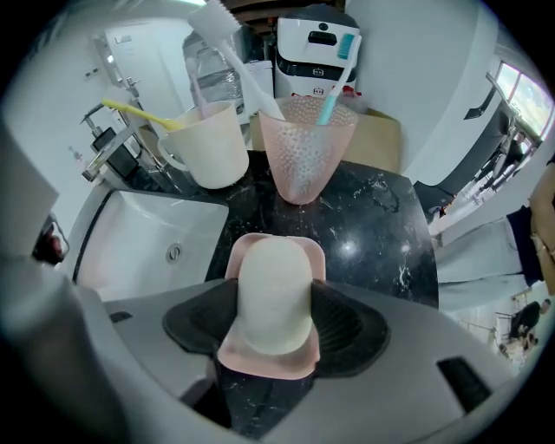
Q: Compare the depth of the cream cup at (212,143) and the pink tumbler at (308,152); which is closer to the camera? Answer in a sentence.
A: Depth-wise, of the cream cup at (212,143) and the pink tumbler at (308,152), the nearer is the pink tumbler.
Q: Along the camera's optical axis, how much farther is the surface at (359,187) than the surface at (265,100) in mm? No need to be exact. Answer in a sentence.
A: With the surface at (265,100) set to zero depth, the surface at (359,187) sits at 97 millimetres.
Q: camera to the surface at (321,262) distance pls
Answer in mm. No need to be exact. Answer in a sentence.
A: The distance between the lens and the surface at (321,262) is 112 millimetres.
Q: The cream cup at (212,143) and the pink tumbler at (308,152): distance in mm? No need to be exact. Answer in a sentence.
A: The straight-line distance between the cream cup at (212,143) and the pink tumbler at (308,152) is 99 millimetres.
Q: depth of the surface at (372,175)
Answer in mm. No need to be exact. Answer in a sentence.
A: The surface at (372,175) appears at a camera distance of 181 millimetres.
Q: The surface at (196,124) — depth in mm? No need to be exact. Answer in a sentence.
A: The surface at (196,124) is at a depth of 96 millimetres.
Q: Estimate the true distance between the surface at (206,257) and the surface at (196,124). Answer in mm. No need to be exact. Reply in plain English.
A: Straight-line distance, the surface at (206,257) to the surface at (196,124): 275 millimetres.
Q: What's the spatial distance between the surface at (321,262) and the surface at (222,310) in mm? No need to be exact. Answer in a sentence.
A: distance from the surface at (321,262) to the surface at (222,310) is roughly 88 millimetres
